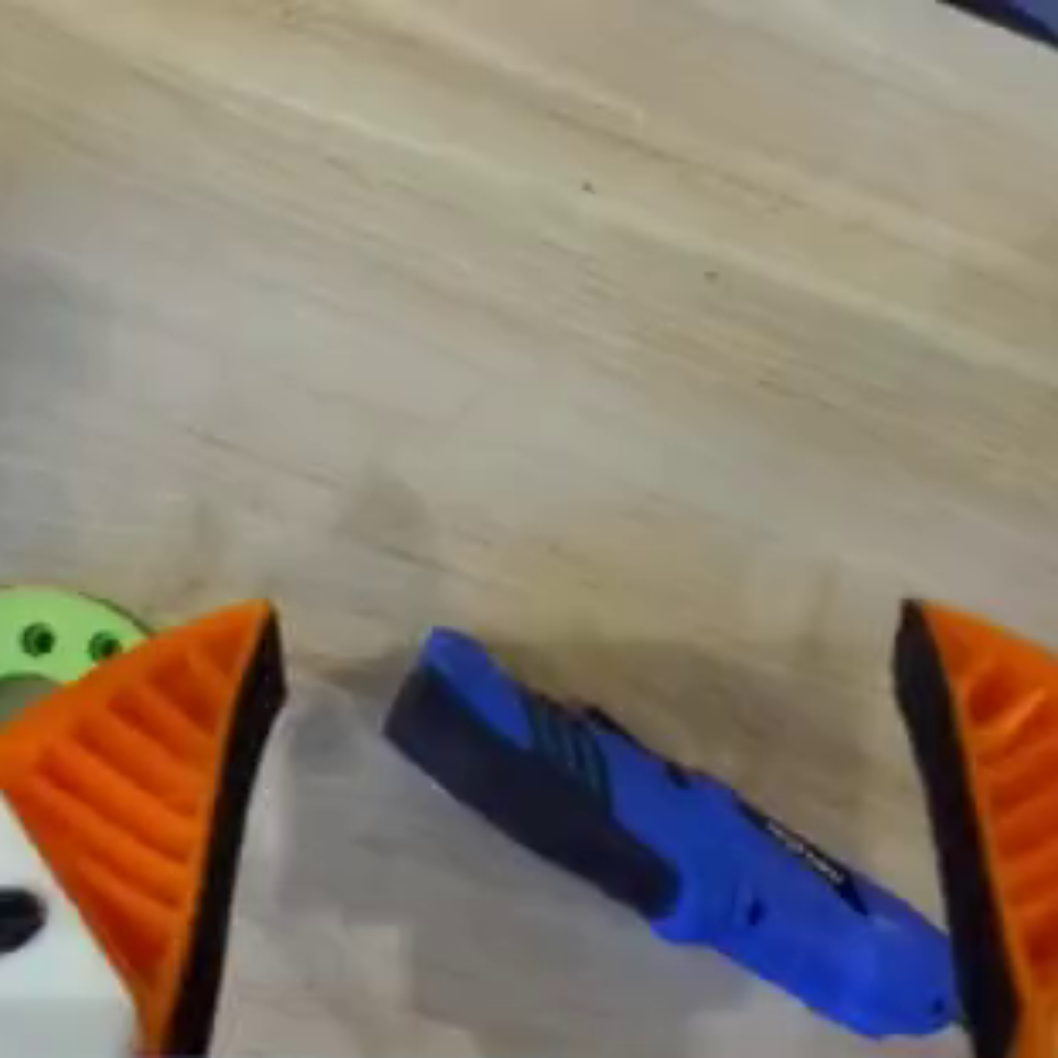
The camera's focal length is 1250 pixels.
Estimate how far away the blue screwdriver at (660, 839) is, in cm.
39.1
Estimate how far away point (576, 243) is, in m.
0.43
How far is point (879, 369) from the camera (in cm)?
44.8
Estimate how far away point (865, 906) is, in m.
0.39
